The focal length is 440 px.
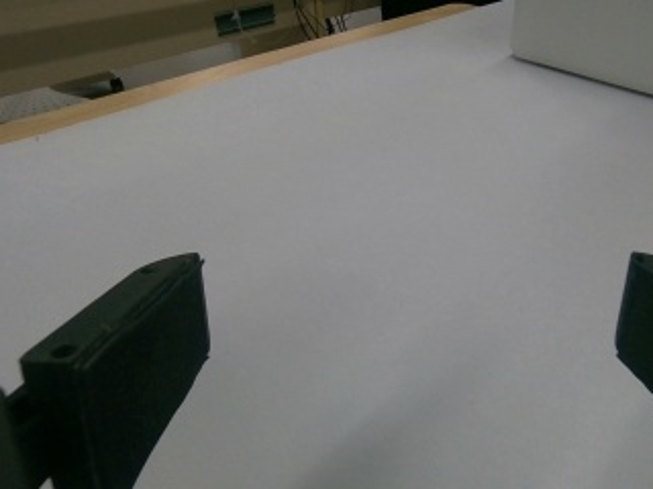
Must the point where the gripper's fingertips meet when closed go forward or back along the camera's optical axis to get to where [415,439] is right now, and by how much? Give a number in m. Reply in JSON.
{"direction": "forward", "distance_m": 0.032}

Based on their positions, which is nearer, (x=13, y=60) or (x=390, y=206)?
(x=390, y=206)

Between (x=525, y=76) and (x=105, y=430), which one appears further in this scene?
(x=525, y=76)

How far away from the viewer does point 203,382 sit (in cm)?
16.7

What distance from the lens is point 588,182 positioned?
25.0cm

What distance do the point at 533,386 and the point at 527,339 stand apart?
2.1 cm

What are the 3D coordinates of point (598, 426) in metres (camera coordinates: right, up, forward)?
(0.092, -0.062, 0.141)

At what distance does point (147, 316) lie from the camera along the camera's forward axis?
0.074 meters

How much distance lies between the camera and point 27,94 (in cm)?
167.0

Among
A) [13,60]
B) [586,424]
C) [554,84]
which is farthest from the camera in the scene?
[13,60]

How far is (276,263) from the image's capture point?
0.703ft

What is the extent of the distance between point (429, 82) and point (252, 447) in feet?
1.076

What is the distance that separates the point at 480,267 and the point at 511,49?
0.329m

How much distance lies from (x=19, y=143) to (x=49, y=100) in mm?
1598

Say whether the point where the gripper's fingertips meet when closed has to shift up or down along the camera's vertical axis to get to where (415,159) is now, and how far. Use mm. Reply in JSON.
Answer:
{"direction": "up", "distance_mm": 62}

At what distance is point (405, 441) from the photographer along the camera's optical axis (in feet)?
0.471

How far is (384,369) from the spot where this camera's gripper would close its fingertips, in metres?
0.066

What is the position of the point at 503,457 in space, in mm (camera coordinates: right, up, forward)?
(57, -68, 136)

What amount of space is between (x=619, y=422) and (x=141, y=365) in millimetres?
151

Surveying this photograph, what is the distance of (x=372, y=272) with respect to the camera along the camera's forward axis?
20.6 centimetres

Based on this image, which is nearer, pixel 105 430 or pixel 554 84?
pixel 105 430

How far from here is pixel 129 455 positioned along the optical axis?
0.229ft

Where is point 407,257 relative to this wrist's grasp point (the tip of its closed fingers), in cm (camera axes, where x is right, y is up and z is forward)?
(1.9, 0.1, 9.9)

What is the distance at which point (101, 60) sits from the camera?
1.282 m

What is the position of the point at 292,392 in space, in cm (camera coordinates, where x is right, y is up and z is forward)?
(-1.2, -5.3, 16.1)

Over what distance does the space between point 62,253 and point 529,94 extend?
341mm

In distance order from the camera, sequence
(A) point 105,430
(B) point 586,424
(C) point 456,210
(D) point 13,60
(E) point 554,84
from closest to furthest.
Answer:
(A) point 105,430
(B) point 586,424
(C) point 456,210
(E) point 554,84
(D) point 13,60
